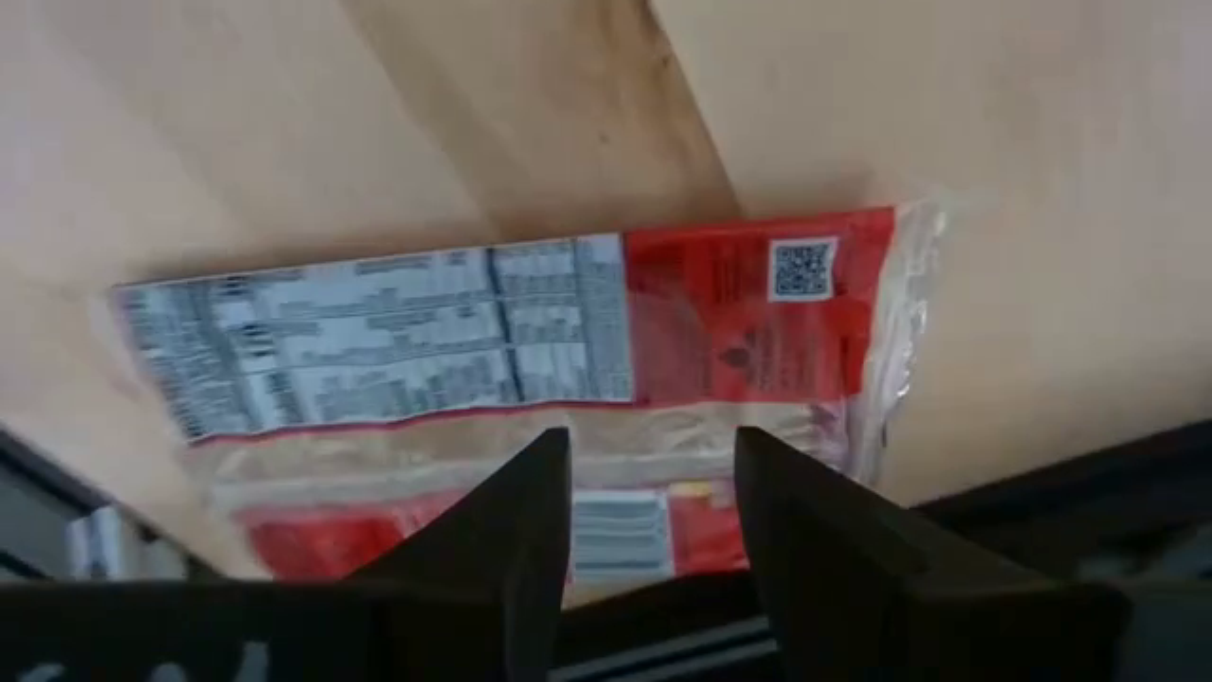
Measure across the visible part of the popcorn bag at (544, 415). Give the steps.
Real span: about 17.2 cm
Edge pixels: (183, 452), (906, 379)
Span in pixels = sqrt((906 - 183)^2 + (452 - 379)^2) = 727 px
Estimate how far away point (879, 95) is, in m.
0.107
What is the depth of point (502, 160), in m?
0.116
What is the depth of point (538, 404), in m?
0.134
